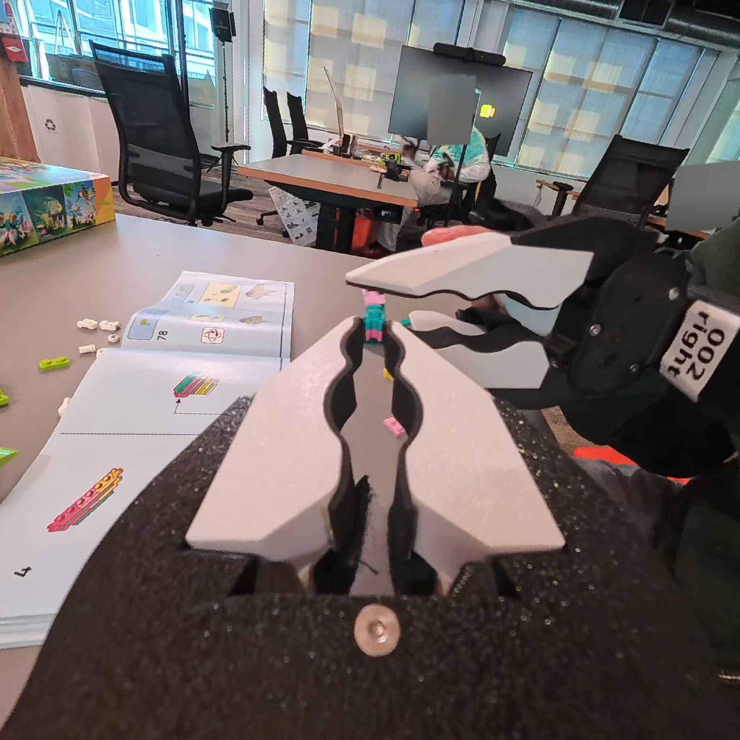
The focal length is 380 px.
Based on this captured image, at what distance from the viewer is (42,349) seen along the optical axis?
0.285 meters

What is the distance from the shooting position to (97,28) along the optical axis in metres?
4.465

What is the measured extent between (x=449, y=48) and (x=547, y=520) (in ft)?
20.191

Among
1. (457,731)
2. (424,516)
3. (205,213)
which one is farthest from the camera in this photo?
(205,213)

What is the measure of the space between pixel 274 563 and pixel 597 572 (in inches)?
1.98

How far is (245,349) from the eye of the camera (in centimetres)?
31.7

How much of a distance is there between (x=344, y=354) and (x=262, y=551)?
0.200ft

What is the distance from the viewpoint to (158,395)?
25.0cm

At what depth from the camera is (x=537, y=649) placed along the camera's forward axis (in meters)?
0.049

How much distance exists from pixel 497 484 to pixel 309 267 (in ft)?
1.667

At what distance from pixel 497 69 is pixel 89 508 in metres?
6.171

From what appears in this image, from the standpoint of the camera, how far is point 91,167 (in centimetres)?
359.4

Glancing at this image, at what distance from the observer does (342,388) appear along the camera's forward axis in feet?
0.334

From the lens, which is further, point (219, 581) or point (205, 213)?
point (205, 213)

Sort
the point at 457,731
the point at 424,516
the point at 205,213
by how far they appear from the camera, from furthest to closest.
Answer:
1. the point at 205,213
2. the point at 424,516
3. the point at 457,731

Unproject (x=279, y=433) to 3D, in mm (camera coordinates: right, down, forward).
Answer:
(-20, 14, 86)

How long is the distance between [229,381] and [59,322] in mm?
170

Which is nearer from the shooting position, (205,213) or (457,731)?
(457,731)

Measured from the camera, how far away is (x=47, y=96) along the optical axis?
10.907 ft

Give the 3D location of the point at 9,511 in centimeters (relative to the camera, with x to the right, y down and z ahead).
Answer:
(-16.3, 6.4, 17.7)

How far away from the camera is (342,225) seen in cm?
270.0

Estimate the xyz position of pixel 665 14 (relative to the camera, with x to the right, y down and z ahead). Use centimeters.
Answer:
(368.1, -443.4, 466.5)
